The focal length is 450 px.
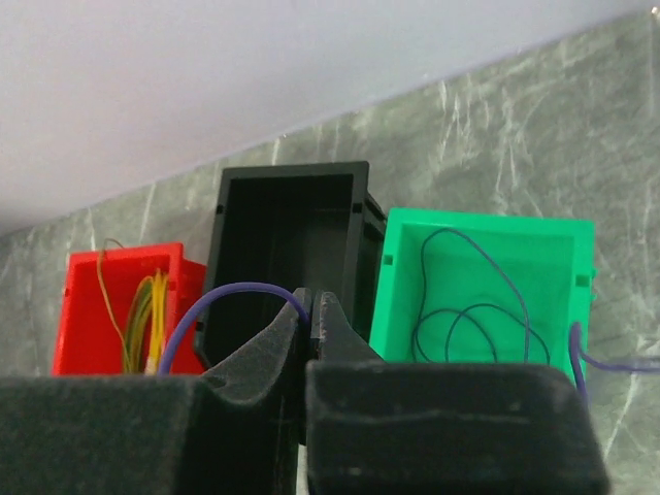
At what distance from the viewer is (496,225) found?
26.7cm

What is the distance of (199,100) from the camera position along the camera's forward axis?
37.7 centimetres

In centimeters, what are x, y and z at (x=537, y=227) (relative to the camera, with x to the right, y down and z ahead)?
(12.1, -1.2, 25.8)

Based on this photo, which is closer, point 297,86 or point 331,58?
point 331,58

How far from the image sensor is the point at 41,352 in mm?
482

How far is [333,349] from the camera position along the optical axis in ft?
0.30

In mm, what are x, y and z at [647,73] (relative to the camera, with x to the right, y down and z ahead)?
(238, -130, 329)

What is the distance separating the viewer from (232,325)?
352 millimetres

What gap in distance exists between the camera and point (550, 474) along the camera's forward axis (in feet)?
0.10

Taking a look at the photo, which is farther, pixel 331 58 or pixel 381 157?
pixel 381 157

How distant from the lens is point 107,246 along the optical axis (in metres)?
0.48

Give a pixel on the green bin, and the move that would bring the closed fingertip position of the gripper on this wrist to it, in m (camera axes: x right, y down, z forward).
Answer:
(482,218), offset (0.097, -0.036, 0.122)

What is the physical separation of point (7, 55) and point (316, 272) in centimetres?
27.2

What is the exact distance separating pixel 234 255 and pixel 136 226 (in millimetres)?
181

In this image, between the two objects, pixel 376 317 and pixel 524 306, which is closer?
pixel 376 317

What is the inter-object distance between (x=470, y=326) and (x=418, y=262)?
6.2cm

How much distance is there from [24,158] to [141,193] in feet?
0.36

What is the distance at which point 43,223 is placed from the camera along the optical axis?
53.0 centimetres
